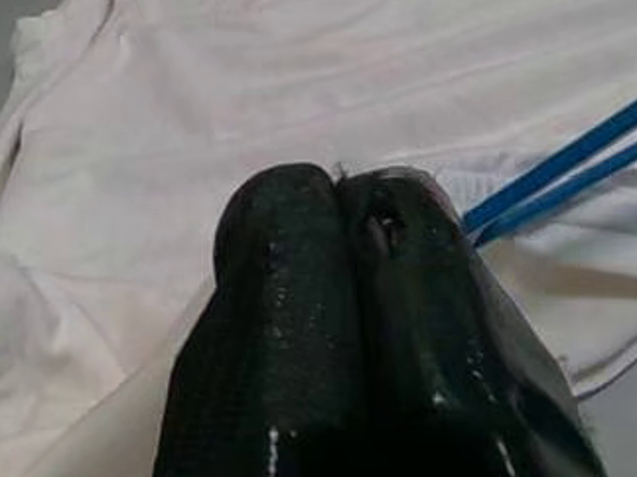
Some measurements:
The depth of the point at 4,71 is 50.3 cm.
Measured from the camera, the point at 109,375 is 22.7 cm away.
Looking through the camera, the point at 38,131 is about 38.1 cm away.
Of the point at 527,68 and the point at 636,308, the one nearer the lens is the point at 636,308.
The camera sees the point at 527,64 at a depth of 27.6 cm.
Along the camera's viewing axis, the point at 630,454 is 17.3 cm out.
